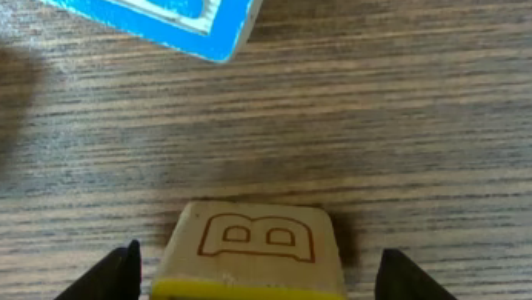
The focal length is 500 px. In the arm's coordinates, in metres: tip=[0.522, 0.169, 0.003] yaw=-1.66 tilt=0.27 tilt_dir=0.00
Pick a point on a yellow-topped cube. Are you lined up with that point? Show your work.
Yellow-topped cube: at (249, 282)
Spot straight below the gripper: (257, 272)
Offset right in the picture ≈ -0.001 m
Offset up in the picture ≈ 0.007 m
Picture right, in the arm's axes = (cos(yaw), sin(yaw)) = (cos(-1.66), sin(-1.66)) = (-0.089, -0.996)
Picture up, in the arm's axes = (-sin(yaw), cos(yaw)) = (0.996, -0.089)
Move = offset right × picture right + offset up × picture up = -0.001 × (-0.089, -0.996) + 0.007 × (0.996, -0.089) = (0.007, 0.000) m
Goal = tip + move = (0.522, 0.169) + (0.007, 0.000) = (0.529, 0.169) m
Length of the move = √(0.007² + 0.000²) = 0.007 m
Lined up (within 0.02 m)? 0.007 < 0.02, so yes
